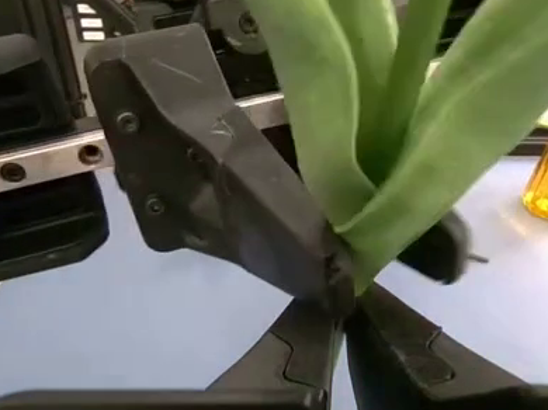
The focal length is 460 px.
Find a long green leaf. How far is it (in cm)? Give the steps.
Position in the image: (332, 174)
Edge pixels: (286, 98), (355, 75)
Size in pixels = √((355 − 286)² + (98 − 75)²) = 73 px
Actual size ≈ 1.3 cm
Depth = focal length × actual size ÷ size in pixels = 460 × 1.3 ÷ 73 = 8.2 cm
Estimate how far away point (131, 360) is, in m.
0.331
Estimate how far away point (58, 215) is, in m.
0.140
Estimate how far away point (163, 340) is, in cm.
34.7
